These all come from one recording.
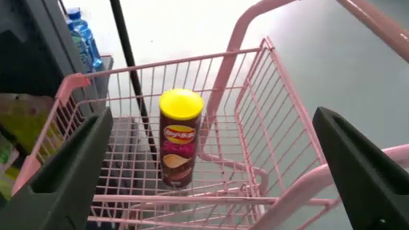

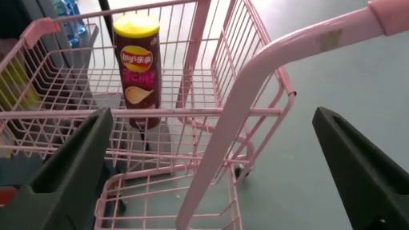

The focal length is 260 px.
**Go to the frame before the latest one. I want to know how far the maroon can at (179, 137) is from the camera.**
41.2 cm

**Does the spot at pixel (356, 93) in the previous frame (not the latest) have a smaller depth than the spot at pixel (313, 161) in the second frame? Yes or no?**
no

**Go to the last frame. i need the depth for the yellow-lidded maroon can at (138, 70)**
40.6 cm

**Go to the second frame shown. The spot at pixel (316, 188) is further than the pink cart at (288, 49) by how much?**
79.8 cm

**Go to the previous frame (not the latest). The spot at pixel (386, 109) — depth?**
160.2 cm

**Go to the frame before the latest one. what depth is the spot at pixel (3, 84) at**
54.7 cm

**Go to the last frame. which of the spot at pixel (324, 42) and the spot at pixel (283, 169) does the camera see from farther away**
the spot at pixel (283, 169)

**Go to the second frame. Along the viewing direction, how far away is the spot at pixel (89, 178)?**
9.5 cm

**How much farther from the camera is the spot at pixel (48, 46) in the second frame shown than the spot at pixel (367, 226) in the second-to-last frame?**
49.1 cm

